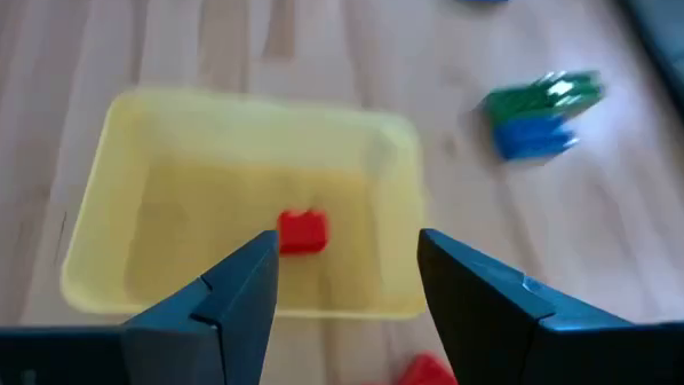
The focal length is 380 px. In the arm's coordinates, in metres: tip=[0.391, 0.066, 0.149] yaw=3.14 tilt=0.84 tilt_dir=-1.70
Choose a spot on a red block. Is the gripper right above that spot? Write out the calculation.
Red block: at (303, 227)
Going straight down, the gripper lands at: (306, 322)
Offset right in the picture ~ -0.006 m
Offset up in the picture ~ 0.054 m
Picture right, in the arm's axes = (cos(yaw), sin(yaw)) = (cos(3.14), sin(3.14)) = (-1.000, 0.002)
Picture up, in the arm's axes = (-sin(yaw), cos(yaw)) = (-0.002, -1.000)
Move = offset right * picture right + offset up * picture up = -0.006 * (-1.000, 0.002) + 0.054 * (-0.002, -1.000) = (0.006, -0.054) m
Goal = tip + move = (0.391, 0.066) + (0.006, -0.054) = (0.397, 0.012) m
Length of the move = sqrt(0.006**2 + (-0.054)**2) = 0.054 m
Lined up (within 0.02 m)? 0.054 >= 0.02, so no
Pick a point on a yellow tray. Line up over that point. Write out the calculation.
Yellow tray: at (212, 160)
Going straight down, the gripper lands at: (306, 322)
Offset right in the picture ~ -0.073 m
Offset up in the picture ~ 0.111 m
Picture right, in the arm's axes = (cos(yaw), sin(yaw)) = (cos(3.14), sin(3.14)) = (-1.000, 0.002)
Picture up, in the arm's axes = (-sin(yaw), cos(yaw)) = (-0.002, -1.000)
Move = offset right * picture right + offset up * picture up = -0.073 * (-1.000, 0.002) + 0.111 * (-0.002, -1.000) = (0.073, -0.111) m
Goal = tip + move = (0.391, 0.066) + (0.073, -0.111) = (0.464, -0.045) m
Length of the move = sqrt(0.073**2 + (-0.111)**2) = 0.133 m
Lined up before the move (within 0.02 m)? 0.133 >= 0.02, so no
